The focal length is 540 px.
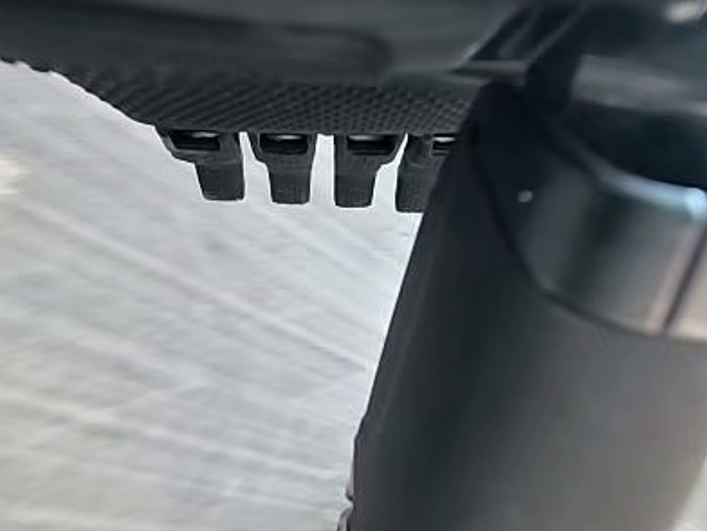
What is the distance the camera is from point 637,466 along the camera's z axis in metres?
0.050

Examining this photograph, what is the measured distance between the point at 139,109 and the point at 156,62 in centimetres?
3.2

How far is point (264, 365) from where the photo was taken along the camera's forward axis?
0.828 metres

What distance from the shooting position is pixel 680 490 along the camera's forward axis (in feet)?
0.170

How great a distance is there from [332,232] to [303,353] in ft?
0.729

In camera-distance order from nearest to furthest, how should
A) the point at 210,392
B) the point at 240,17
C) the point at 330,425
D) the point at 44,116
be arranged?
the point at 240,17 → the point at 44,116 → the point at 210,392 → the point at 330,425

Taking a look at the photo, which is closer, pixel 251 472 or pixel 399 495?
pixel 399 495

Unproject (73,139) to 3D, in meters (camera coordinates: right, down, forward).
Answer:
(-0.337, -0.151, 0.646)

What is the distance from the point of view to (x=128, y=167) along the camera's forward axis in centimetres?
69.4

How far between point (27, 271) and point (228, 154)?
584mm

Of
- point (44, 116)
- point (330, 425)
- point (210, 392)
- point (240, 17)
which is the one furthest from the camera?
point (330, 425)

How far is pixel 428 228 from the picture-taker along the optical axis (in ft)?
0.202

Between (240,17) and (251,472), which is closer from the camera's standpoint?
(240,17)

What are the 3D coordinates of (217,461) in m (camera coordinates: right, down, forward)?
(-0.193, 0.279, 0.752)

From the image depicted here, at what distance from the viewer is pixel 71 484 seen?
1.997 feet

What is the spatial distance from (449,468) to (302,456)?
2.852ft

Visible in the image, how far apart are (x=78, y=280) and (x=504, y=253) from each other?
2.227ft

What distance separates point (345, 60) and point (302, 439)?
879mm

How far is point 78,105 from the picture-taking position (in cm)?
65.6

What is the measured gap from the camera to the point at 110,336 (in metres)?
0.658

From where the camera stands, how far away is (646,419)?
48 millimetres

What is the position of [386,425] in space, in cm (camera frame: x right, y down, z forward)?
(0.4, 1.9, 6.3)
